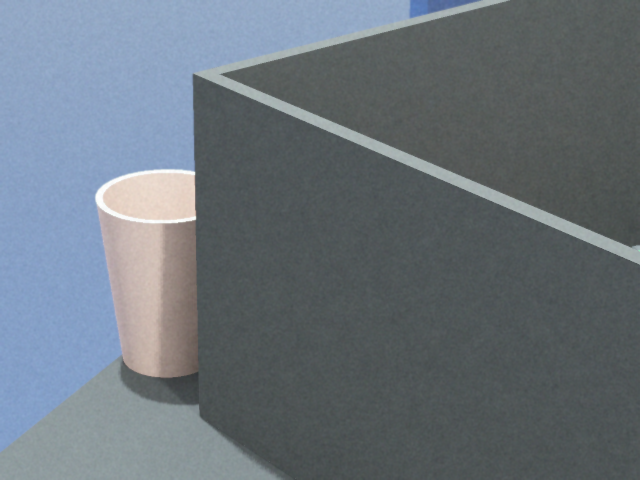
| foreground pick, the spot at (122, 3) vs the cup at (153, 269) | The cup at (153, 269) |
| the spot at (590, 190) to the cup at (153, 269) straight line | 262 mm |
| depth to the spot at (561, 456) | 632 mm |
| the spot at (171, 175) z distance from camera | 867 mm |
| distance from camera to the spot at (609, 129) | 941 mm |
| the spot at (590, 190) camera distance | 948 mm |
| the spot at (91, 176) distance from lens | 3416 mm |
